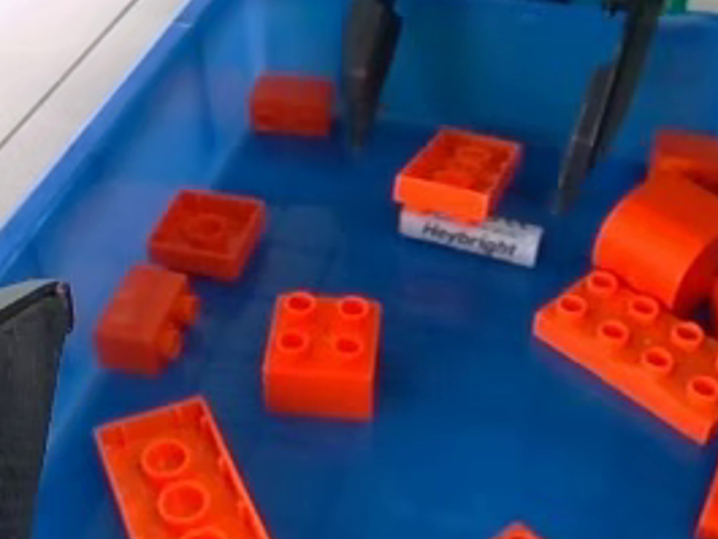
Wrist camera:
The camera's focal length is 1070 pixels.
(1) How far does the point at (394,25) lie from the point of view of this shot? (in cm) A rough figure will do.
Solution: Close to 35 centimetres.
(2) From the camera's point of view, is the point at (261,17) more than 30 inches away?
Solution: no
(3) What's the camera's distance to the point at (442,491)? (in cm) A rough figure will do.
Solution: The depth is 27 centimetres.
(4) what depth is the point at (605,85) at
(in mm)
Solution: The depth is 325 millimetres.
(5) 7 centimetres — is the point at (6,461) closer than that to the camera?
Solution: no
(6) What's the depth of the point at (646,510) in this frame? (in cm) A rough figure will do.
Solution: 27 centimetres, roughly.
